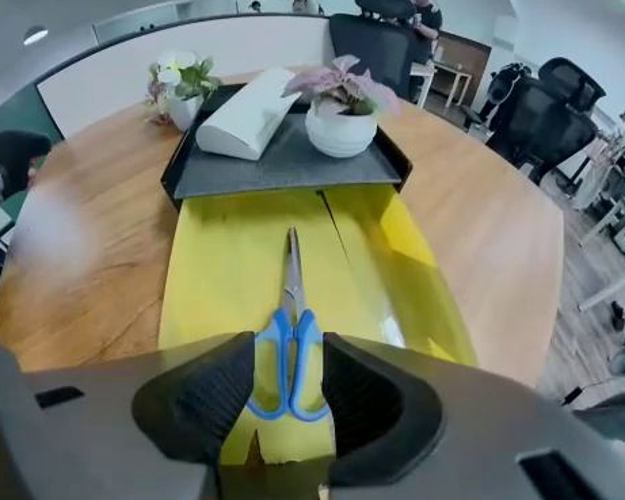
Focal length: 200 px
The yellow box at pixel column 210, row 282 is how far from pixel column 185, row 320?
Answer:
approx 3.8 cm
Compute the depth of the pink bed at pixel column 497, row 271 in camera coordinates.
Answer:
I can't spot any pink bed.
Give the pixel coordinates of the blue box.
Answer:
I can't answer that: there isn't a blue box in the photo.
